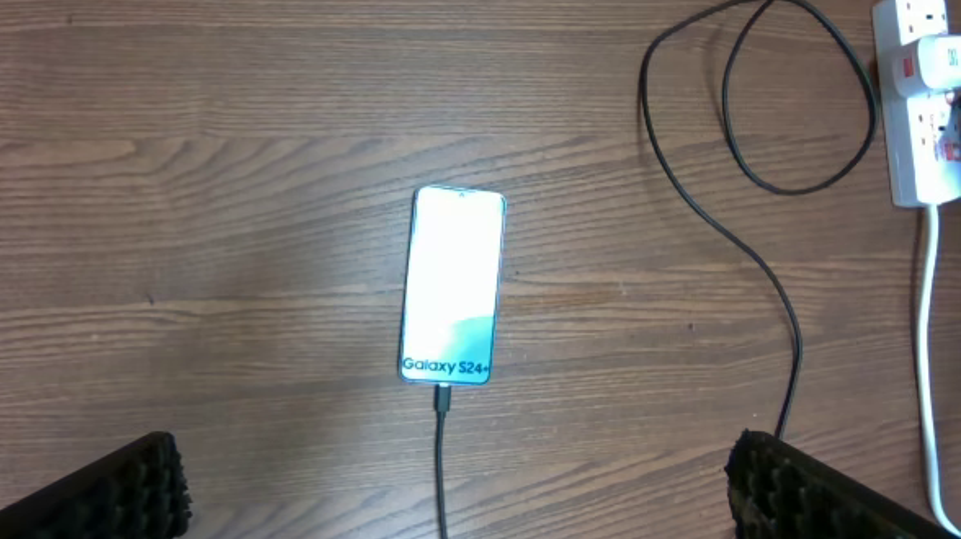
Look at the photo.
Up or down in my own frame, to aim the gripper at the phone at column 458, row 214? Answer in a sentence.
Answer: You'd move down.
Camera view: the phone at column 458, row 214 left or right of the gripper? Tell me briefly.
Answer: The phone? right.
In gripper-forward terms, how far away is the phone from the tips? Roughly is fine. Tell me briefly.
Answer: Roughly 0.34 m ahead of the tips.
